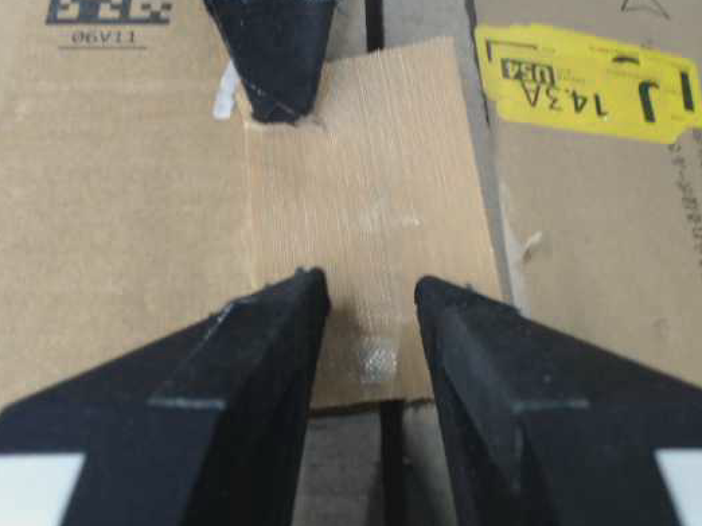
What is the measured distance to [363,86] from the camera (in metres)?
0.209

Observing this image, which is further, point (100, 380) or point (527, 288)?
point (527, 288)

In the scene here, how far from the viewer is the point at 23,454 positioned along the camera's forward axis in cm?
8.7

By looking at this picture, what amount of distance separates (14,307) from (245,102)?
0.229 feet

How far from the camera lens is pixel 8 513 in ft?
0.262

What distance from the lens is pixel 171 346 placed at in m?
0.119

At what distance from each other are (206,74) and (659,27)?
12.6 cm

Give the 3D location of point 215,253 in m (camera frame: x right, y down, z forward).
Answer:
(-0.029, -0.002, 0.186)

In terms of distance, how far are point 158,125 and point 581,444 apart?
0.467 ft

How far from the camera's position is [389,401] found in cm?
17.1

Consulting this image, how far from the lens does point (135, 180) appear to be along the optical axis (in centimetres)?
19.5

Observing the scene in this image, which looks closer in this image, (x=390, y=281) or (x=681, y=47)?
(x=390, y=281)

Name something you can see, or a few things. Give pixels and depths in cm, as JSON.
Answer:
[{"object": "seams", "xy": [374, 7], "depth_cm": 23.3}, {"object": "tape", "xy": [366, 252], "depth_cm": 18.4}]

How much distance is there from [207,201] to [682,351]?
0.355 ft

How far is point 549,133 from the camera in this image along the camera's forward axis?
21.2 cm

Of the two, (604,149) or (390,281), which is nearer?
(390,281)

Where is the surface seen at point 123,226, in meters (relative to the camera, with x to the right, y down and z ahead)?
(-0.049, -0.008, 0.188)

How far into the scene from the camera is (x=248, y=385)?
0.340ft
